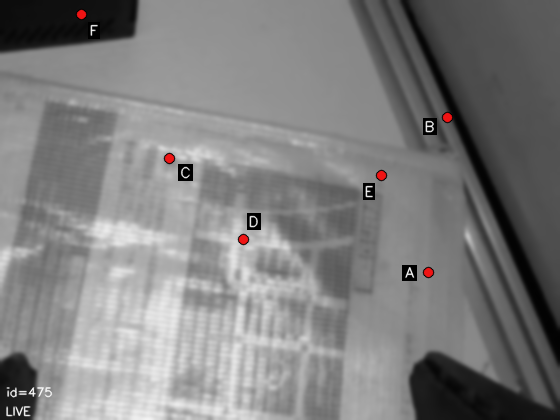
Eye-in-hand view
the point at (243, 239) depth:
33.1cm
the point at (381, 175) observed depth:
36.8cm
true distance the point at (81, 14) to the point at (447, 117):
25.0cm
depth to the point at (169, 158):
33.5cm
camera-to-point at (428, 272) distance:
35.8cm
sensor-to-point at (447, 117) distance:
44.2cm
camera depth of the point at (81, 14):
32.6cm
